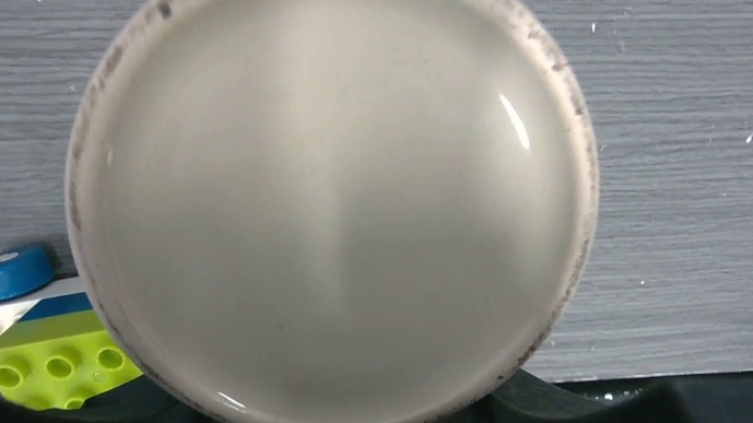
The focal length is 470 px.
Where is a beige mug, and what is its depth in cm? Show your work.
Position in the image: (331, 161)
Opposite edges: (68, 220), (595, 220)
Apparent span = 595 − 68 = 527 px
True span ≈ 7.9 cm
Distance from the camera = focal length × true span ÷ apparent span = 470 × 7.9 ÷ 527 = 7.0 cm
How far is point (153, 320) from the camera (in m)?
0.07
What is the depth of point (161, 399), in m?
0.08
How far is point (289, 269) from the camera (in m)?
0.07
